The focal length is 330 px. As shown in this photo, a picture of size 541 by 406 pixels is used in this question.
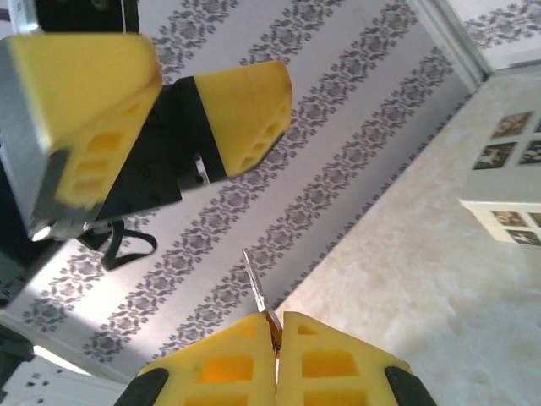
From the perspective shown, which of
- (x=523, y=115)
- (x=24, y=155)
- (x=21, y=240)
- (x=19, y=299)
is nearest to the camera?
(x=24, y=155)

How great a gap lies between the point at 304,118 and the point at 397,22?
0.870ft

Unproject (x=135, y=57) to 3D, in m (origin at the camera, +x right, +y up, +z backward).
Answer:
(-0.038, 0.042, -0.092)

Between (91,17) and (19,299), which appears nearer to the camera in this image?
(91,17)

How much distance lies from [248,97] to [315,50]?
551mm

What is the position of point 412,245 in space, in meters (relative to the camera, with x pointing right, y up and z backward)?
(0.220, -0.061, -0.513)

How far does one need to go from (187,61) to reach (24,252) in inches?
18.84

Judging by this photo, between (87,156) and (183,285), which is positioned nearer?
(87,156)

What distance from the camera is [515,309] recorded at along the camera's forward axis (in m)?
0.344

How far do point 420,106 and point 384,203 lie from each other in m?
0.243

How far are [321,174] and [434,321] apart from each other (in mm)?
381

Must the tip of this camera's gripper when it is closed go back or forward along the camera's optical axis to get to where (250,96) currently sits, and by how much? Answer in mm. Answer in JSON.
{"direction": "forward", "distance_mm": 65}

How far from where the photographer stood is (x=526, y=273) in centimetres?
35.9

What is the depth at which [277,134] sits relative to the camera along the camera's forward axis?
0.561 feet

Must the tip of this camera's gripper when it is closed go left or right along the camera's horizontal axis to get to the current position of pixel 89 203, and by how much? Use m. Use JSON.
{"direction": "left", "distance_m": 0.068}

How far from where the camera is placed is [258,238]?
71.9 centimetres

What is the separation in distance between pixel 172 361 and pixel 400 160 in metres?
0.747

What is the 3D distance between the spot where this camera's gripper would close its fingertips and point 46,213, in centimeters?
8.6

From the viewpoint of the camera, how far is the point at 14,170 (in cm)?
10.6

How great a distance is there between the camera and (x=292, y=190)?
2.315 feet

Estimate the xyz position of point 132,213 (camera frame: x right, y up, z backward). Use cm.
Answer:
(-6.7, -0.3, -16.1)

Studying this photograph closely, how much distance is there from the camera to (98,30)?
6.39 inches

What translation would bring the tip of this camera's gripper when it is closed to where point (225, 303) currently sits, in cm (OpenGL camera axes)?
(-10.2, -18.0, -64.8)

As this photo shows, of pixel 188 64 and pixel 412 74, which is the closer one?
pixel 188 64

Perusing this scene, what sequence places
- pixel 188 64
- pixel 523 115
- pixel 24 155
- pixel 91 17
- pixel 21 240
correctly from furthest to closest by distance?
1. pixel 188 64
2. pixel 523 115
3. pixel 21 240
4. pixel 91 17
5. pixel 24 155

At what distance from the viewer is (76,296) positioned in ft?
2.187

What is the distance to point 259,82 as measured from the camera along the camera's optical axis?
0.503 ft
